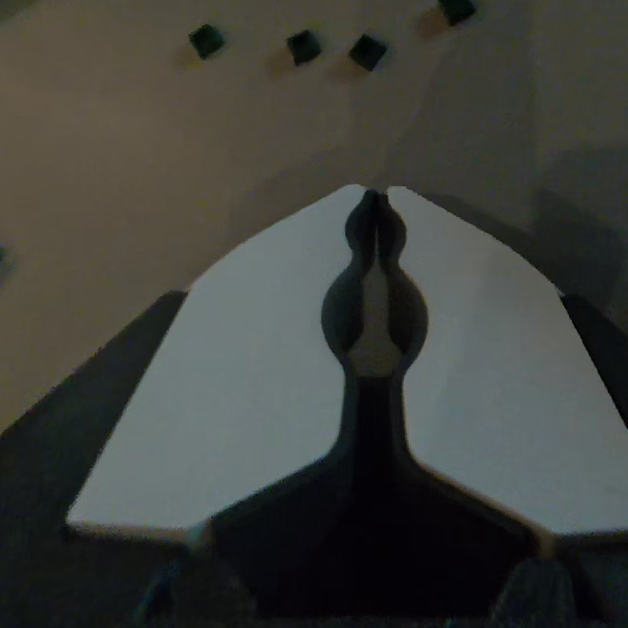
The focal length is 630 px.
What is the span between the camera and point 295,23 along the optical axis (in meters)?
0.180

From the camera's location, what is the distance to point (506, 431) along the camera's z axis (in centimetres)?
7.4

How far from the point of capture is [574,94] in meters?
0.154

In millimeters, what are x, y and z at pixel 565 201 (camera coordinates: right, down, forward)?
(65, -30, 153)

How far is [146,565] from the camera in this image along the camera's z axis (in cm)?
6.6

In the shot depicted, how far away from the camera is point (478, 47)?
0.163 m

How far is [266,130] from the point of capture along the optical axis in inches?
7.06

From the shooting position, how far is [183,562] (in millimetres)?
66

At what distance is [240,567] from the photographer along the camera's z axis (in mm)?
72

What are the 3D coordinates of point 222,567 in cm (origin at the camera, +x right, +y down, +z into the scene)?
(-0.8, 2.3, 6.4)

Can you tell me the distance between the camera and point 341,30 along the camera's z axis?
0.576 ft
